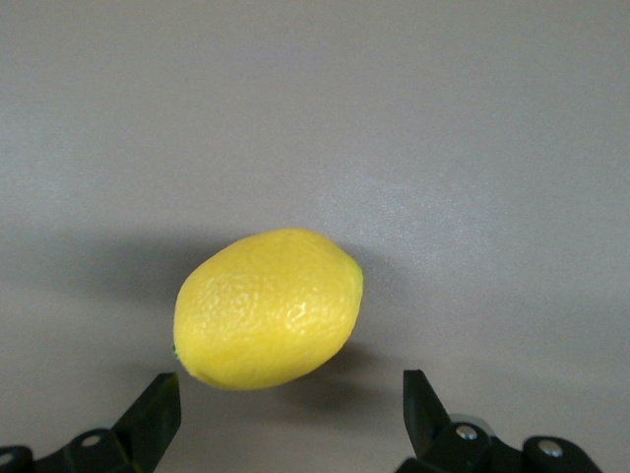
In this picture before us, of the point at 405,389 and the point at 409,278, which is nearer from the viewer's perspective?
the point at 405,389

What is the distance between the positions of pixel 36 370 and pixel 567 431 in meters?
0.26

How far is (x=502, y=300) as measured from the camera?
183 millimetres

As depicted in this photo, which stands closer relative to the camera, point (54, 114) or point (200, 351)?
point (200, 351)

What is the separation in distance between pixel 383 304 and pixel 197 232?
0.10 meters

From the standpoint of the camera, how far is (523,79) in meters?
0.18

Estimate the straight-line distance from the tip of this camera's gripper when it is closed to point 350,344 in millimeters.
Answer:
36

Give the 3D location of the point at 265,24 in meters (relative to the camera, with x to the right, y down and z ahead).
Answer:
(-0.026, -0.105, 0.186)

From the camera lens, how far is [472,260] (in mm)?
184

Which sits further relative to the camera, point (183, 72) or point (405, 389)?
point (183, 72)

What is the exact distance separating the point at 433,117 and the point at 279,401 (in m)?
0.16

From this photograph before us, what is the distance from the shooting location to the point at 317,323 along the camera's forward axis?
5.38 inches

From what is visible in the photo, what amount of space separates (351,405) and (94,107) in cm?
19.3

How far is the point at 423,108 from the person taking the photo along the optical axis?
0.18 meters

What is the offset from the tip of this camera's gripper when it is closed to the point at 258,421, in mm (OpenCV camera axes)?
(-18, 30, 21)

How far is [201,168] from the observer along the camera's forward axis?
0.609 ft

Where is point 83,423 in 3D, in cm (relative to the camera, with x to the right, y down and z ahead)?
(-11.4, 9.0, 18.3)

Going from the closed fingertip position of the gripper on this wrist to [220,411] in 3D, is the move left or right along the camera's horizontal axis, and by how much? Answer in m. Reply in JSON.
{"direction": "left", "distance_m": 0.036}

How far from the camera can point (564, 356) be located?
7.20 inches

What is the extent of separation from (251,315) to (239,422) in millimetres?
83

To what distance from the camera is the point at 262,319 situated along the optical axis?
13.3 centimetres

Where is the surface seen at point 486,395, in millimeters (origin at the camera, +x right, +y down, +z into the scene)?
(82, 76, 183)

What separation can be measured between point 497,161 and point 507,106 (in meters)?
0.03

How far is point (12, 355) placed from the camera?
0.605 feet

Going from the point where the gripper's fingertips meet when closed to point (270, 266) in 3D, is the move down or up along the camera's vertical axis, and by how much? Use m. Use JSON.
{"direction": "up", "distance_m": 0.049}
